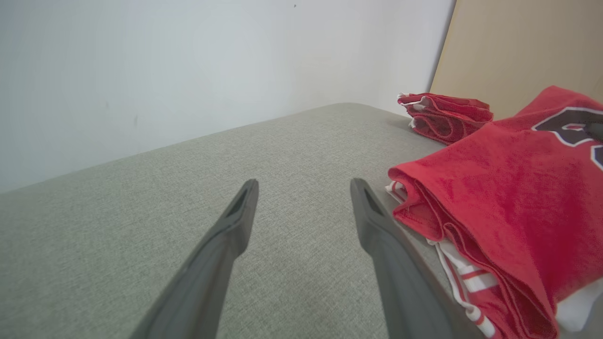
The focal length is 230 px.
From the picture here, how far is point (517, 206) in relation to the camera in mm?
189

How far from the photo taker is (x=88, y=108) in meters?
0.382

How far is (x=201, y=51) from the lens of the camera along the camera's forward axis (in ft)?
1.526

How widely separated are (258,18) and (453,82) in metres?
0.966

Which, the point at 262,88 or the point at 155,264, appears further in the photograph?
the point at 262,88

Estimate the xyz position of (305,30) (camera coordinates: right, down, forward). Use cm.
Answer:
(0.8, -40.4, 60.4)

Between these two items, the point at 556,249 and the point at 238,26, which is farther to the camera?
the point at 238,26

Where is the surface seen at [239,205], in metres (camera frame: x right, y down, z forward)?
(-0.025, 0.010, 0.090)

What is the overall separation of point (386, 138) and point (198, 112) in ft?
1.328

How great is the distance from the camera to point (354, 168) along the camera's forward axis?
10.98 inches

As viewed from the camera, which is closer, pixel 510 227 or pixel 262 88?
pixel 510 227

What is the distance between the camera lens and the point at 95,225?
7.13 inches

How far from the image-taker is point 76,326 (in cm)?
12.1

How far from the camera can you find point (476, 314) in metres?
0.145

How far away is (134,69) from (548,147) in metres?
0.591

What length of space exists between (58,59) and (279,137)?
370mm

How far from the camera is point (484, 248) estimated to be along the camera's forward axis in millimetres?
163

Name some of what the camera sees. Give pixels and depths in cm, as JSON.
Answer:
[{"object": "garment", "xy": [495, 188], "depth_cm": 20.2}]
